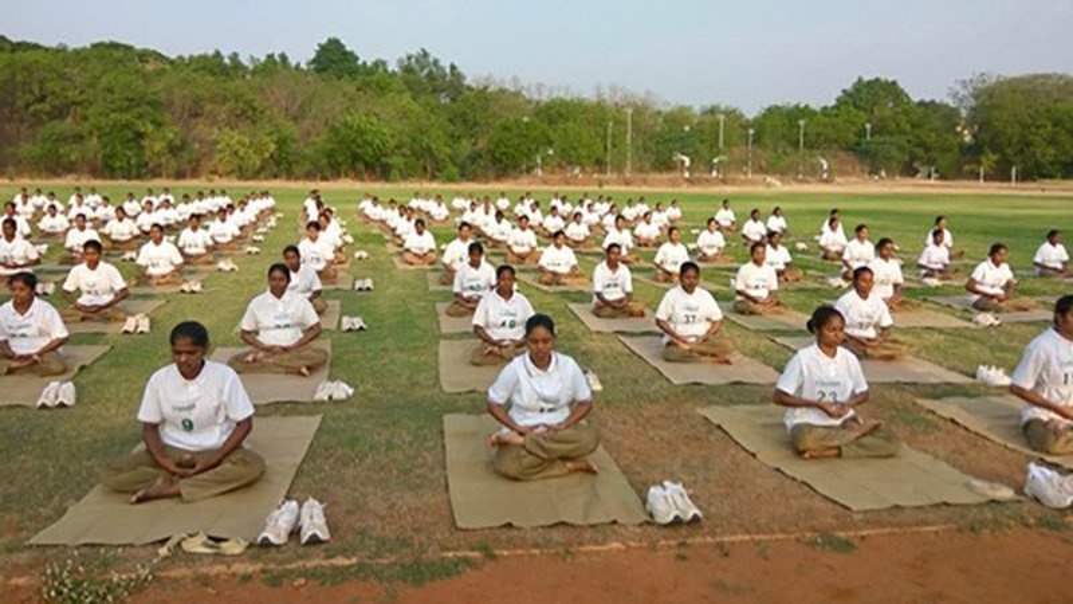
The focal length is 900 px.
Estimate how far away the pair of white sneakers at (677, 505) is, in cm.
544.9
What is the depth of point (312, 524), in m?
5.137
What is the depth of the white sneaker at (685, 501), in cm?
548.0
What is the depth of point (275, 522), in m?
5.125
